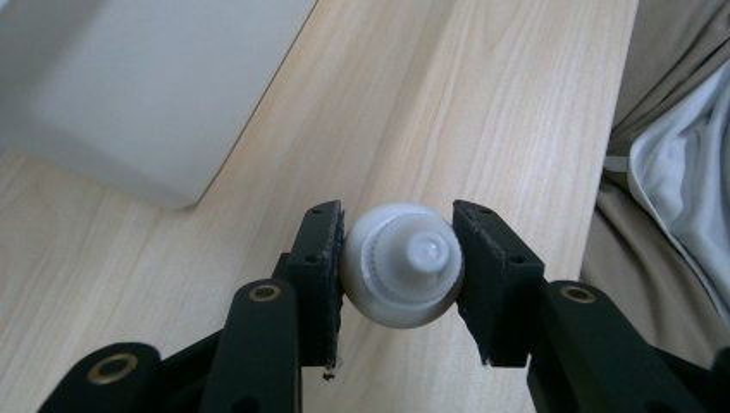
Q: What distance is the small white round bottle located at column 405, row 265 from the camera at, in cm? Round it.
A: 8cm
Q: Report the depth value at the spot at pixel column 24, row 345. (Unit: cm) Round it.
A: 16cm
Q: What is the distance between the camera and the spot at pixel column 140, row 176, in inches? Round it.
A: 5in
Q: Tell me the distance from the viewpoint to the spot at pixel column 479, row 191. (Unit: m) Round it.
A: 0.18m
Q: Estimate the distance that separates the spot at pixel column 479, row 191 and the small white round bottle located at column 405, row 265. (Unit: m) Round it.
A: 0.11m
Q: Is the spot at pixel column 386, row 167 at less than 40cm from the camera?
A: yep
